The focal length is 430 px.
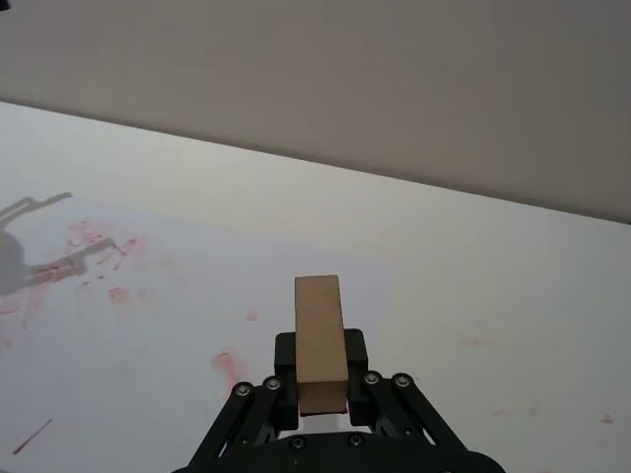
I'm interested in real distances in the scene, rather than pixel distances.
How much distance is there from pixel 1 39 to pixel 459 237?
0.522m

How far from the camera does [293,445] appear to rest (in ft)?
0.361

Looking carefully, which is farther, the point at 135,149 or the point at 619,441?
the point at 135,149

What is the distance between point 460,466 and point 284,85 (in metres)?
0.389

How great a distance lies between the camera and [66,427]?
0.241 m

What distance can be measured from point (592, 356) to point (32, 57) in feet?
1.975

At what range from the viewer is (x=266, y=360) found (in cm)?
27.6

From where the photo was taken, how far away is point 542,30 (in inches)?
13.82

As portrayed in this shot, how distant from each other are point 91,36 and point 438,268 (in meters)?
0.420

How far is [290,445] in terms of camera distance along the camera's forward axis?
11.0cm

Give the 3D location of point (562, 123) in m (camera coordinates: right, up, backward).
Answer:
(0.224, 0.103, -0.388)

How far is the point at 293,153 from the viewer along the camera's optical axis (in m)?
0.466

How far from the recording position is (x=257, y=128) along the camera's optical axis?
458 millimetres

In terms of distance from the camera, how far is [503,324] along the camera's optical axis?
1.004 feet

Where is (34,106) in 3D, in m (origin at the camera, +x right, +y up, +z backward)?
(-0.335, 0.155, -0.503)

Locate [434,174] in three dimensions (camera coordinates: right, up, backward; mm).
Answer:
(122, 64, -443)

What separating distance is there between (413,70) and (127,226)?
0.284 m

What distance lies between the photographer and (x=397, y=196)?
1.312ft

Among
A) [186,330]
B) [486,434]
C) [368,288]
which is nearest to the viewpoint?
[486,434]

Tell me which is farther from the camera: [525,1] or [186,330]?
[525,1]

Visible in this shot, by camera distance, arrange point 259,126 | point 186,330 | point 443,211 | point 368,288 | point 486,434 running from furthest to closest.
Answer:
point 259,126
point 443,211
point 368,288
point 186,330
point 486,434

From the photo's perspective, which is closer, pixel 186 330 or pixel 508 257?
pixel 186 330

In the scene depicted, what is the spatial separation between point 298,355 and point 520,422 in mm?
184
